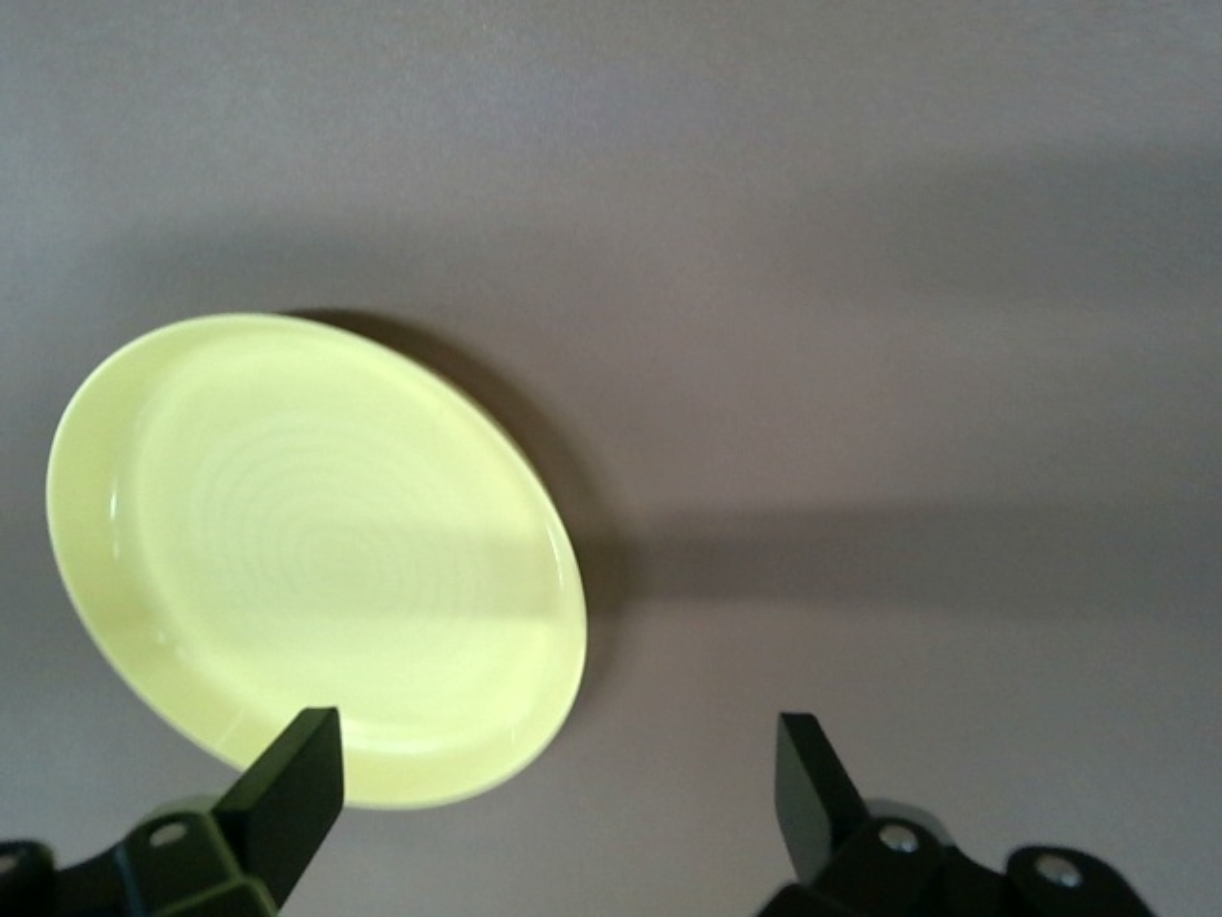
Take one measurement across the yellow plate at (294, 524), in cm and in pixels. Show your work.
Actual size ≈ 18.1 cm
Edges: (48, 472), (583, 641)
Apparent size = √((583 - 48)² + (641 - 472)²) = 561 px
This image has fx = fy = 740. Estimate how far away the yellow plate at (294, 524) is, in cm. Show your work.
Distance from the camera = focal length × actual size / apparent size = 740 × 18.1 / 561 = 23.9 cm
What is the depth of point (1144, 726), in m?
0.23
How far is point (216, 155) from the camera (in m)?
0.20
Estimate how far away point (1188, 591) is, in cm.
20.7
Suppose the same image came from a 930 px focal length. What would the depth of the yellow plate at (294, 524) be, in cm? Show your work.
Distance from the camera = focal length × actual size / apparent size = 930 × 18.1 / 561 = 30.0 cm
